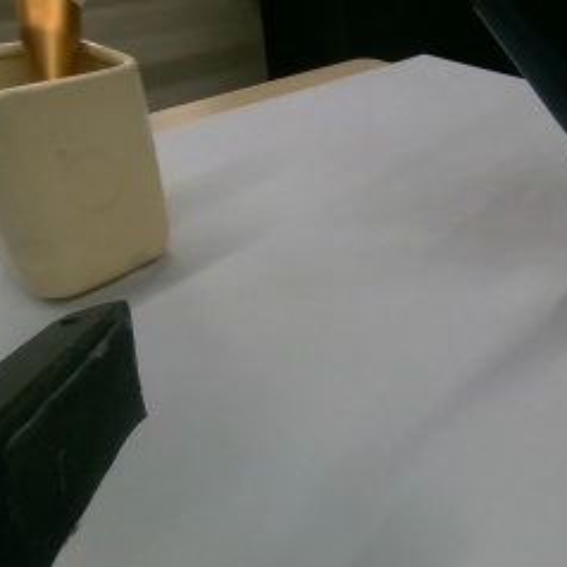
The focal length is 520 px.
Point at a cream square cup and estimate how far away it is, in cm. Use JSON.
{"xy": [48, 146], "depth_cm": 22.2}
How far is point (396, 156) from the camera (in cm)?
42.3
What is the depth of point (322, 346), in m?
0.25
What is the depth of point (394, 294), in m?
0.28
